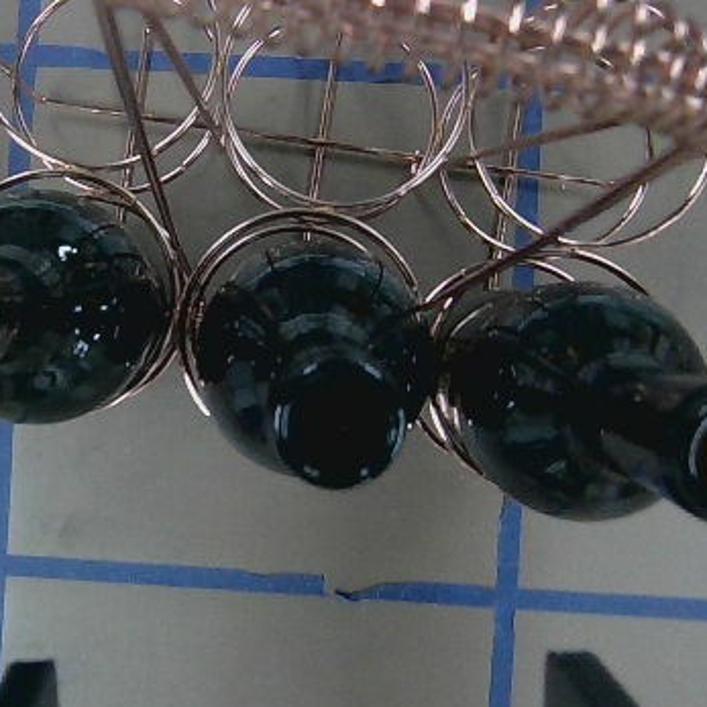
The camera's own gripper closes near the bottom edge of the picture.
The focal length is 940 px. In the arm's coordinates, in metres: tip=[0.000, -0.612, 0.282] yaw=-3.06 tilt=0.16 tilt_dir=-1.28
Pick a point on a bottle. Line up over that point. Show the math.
Bottle: at (591, 408)
Spot straight below the gripper: (276, 503)
Offset right in the picture: about 0.079 m
Offset up in the picture: about 0.045 m
Picture right, in the arm's axes = (cos(yaw), sin(yaw)) = (cos(-3.06), sin(-3.06)) = (-0.997, -0.082)
Picture up, in the arm's axes = (-sin(yaw), cos(yaw)) = (0.082, -0.997)
Move = offset right * picture right + offset up * picture up = 0.079 * (-0.997, -0.082) + 0.045 * (0.082, -0.997) = (-0.075, -0.051) m
Goal = tip + move = (0.000, -0.612) + (-0.075, -0.051) = (-0.075, -0.663) m
Length of the move = sqrt((-0.075)^2 + (-0.051)^2) = 0.091 m
Lined up before moving (within 0.02 m)? 0.091 >= 0.02, so no
